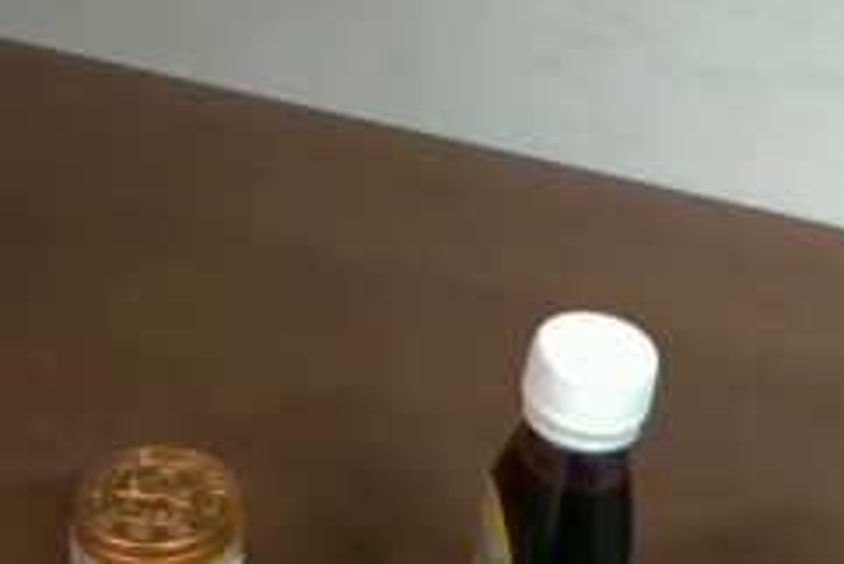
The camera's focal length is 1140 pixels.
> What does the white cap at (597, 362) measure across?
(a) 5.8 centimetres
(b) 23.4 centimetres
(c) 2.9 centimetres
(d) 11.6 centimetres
(c) 2.9 centimetres
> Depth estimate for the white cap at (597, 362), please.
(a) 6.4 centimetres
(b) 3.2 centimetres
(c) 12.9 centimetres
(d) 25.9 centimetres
(d) 25.9 centimetres
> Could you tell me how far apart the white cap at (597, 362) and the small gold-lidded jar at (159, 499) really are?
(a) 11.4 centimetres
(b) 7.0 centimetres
(a) 11.4 centimetres
